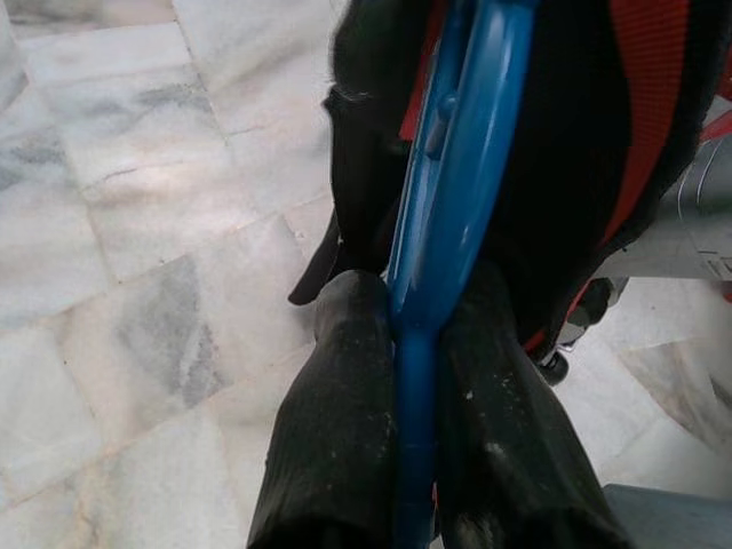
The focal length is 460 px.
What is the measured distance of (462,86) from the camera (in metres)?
0.064

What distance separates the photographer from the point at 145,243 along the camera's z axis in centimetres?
83.6

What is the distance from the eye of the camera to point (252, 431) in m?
0.756

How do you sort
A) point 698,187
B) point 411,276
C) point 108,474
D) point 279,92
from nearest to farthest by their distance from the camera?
point 411,276 < point 698,187 < point 108,474 < point 279,92

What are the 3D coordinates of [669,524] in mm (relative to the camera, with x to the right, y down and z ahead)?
(136, 112, 204)

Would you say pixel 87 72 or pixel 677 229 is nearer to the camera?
pixel 677 229

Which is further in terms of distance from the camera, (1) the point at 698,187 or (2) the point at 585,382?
(2) the point at 585,382

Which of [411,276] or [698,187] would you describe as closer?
[411,276]

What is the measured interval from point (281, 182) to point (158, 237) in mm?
252

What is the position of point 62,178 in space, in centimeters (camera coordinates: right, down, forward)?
(-57.5, -18.3, 85.9)

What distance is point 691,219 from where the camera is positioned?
276mm

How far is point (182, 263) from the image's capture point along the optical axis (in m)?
0.832

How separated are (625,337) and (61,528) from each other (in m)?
1.019

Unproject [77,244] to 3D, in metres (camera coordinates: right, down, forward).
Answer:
(-0.525, -0.057, 0.825)

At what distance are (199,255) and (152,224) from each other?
0.108 metres

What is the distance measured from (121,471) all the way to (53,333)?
26.4 cm

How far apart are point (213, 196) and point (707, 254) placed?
31.29 inches

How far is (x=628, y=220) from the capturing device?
0.084 m

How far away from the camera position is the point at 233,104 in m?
0.941

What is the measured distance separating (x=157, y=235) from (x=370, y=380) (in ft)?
2.878

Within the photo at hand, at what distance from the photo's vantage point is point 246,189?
0.888 m

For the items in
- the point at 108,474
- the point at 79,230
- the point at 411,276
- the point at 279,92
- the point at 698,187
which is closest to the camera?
the point at 411,276

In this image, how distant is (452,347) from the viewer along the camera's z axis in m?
0.068
